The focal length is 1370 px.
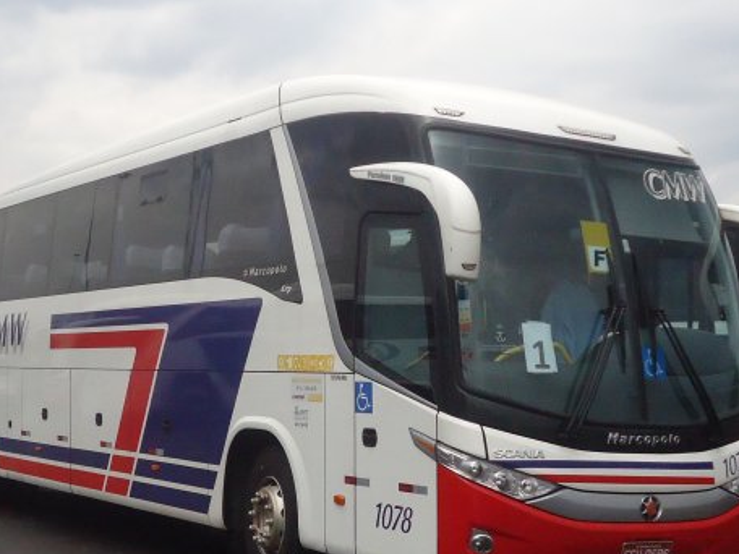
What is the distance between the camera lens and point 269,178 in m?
10.3

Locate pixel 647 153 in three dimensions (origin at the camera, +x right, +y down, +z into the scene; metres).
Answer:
(1.92, -0.86, 9.53)

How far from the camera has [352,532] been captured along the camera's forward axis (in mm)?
8925

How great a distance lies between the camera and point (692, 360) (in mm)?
8713

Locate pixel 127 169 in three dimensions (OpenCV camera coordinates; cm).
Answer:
(-227, -101, 1290)

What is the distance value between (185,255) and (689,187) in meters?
4.23

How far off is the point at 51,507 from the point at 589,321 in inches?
375

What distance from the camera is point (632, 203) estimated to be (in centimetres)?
908

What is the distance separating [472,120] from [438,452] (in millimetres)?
2236

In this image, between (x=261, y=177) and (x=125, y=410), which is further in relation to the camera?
(x=125, y=410)

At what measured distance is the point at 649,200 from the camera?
9196 mm

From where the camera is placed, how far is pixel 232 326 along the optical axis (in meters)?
10.6

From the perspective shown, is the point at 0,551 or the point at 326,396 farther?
the point at 0,551

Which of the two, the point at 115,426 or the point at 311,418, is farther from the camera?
the point at 115,426

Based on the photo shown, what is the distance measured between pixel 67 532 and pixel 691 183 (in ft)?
24.5

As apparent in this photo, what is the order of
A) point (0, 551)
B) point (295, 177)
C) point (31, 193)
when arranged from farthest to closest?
point (31, 193)
point (0, 551)
point (295, 177)

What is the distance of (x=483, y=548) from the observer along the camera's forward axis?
7.95 meters

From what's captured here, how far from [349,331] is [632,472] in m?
2.09

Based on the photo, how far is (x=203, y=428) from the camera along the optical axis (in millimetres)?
10909

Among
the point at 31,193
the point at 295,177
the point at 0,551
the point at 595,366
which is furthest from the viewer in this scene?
the point at 31,193

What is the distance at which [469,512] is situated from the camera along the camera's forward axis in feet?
26.2

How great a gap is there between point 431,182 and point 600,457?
191 centimetres

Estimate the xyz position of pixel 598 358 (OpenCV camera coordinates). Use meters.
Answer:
(1.39, 0.50, 8.32)
